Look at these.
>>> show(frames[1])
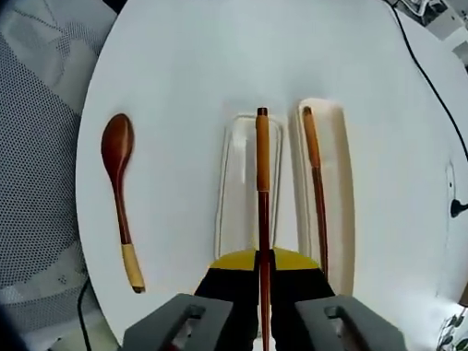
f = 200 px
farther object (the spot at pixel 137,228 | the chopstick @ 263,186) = spot at pixel 137,228
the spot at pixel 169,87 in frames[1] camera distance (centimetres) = 18
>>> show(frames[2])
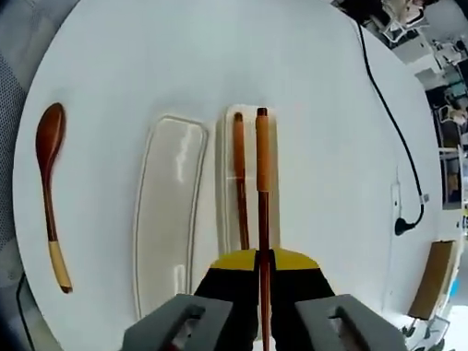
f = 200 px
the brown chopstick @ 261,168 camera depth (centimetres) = 12
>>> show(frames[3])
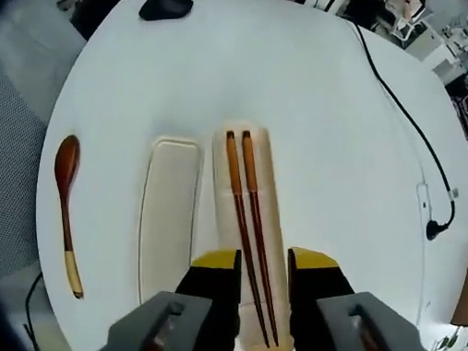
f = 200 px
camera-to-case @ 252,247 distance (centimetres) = 17
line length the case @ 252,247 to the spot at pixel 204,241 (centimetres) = 4
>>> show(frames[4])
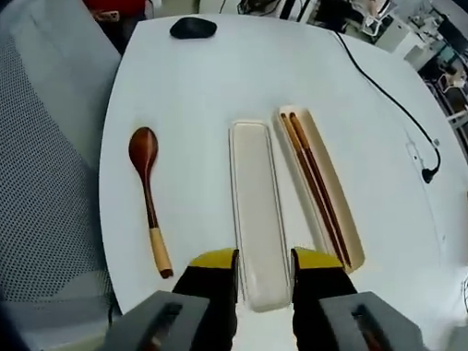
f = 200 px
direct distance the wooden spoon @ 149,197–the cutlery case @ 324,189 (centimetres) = 21
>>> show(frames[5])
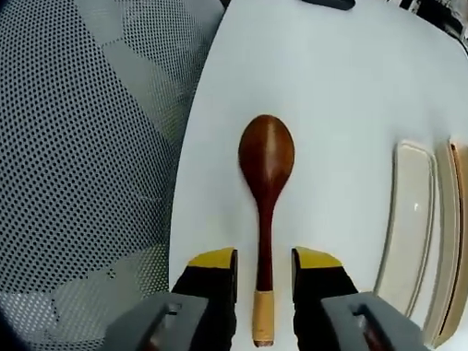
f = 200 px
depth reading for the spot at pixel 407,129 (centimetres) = 13
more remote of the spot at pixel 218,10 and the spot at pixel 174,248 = spot at pixel 218,10
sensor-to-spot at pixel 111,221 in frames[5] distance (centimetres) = 13
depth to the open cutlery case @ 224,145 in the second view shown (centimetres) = 18
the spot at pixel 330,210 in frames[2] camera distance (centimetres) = 22
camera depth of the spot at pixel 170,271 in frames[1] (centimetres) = 17
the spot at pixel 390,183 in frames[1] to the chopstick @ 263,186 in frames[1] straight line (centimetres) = 19
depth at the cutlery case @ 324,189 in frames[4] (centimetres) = 23
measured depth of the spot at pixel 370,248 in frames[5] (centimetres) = 12
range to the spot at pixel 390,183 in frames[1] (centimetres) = 19
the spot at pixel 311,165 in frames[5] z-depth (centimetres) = 14
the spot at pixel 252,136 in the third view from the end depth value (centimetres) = 19
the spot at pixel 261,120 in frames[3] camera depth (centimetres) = 21
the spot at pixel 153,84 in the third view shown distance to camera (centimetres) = 21
